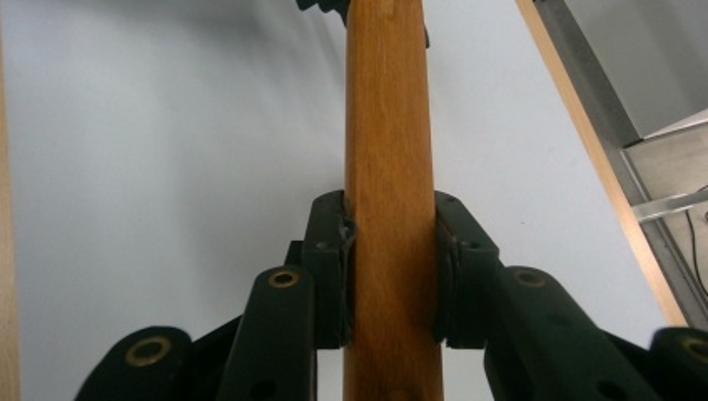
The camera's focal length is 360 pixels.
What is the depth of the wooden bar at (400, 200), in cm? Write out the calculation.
Actual size ≈ 2.3 cm
Endpoints: (346, 200), (434, 200)
Apparent size = 434 − 346 = 88 px
Depth = focal length × actual size / apparent size = 360 × 2.3 / 88 = 9.4 cm
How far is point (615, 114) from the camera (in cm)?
149.6
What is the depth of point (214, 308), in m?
0.230
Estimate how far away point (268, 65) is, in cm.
29.7
